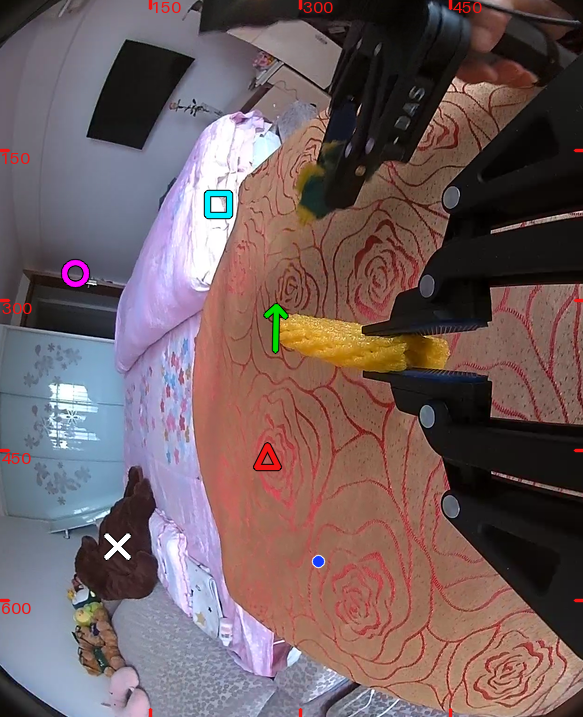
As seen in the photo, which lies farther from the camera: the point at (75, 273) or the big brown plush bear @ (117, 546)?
the point at (75, 273)
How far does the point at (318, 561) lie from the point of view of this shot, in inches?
7.2 inches
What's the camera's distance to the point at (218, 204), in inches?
26.6 inches
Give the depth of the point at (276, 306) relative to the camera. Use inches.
10.5 inches
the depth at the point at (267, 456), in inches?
9.8 inches
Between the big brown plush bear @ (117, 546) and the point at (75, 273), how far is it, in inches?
149.7 inches
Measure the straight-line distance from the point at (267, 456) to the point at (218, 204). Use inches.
26.7 inches
